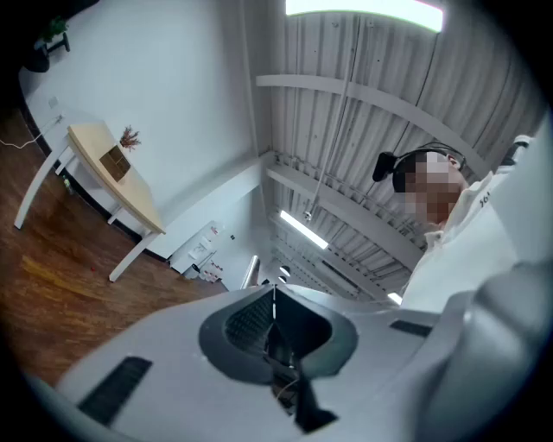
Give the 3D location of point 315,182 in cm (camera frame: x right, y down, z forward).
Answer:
(68.8, -65.8, 215.0)

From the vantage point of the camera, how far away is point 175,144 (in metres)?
1.242

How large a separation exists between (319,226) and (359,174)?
1.597 meters

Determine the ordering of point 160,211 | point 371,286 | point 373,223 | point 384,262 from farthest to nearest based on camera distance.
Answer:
point 371,286
point 384,262
point 373,223
point 160,211

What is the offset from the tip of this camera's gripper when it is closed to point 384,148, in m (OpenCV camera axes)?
(1.266, -0.895, 1.041)

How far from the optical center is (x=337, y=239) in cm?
280.6

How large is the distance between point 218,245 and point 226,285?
2.337m

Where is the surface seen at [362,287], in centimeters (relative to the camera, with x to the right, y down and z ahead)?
(218.7, 168.2, 274.4)

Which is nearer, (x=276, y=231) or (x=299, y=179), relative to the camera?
(x=299, y=179)

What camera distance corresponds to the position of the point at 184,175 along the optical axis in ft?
5.124

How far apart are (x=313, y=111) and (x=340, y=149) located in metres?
0.647

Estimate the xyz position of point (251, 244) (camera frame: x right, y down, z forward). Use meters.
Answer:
(-0.814, 0.792, 4.205)

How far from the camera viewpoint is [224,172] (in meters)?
2.047

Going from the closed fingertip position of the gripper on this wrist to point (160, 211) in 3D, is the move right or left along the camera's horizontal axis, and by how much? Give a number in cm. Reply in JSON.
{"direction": "left", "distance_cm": 166.7}

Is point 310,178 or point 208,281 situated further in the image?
point 208,281

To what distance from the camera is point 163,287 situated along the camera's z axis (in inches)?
50.74

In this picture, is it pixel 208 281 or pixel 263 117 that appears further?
pixel 208 281

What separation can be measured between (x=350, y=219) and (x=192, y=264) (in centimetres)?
290.9

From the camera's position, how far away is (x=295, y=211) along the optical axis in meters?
3.298

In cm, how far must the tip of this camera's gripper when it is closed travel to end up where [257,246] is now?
467.7

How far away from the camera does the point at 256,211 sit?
343.3 centimetres

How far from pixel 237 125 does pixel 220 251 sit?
2842 mm

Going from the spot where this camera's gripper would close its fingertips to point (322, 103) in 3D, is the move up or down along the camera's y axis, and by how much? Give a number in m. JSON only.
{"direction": "up", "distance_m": 1.550}

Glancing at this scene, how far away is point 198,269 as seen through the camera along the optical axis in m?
2.315

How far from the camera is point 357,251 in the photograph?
2.566m

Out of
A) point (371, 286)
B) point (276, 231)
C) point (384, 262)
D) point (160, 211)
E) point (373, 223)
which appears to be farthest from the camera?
point (276, 231)

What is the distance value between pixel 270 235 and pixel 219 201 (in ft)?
10.413
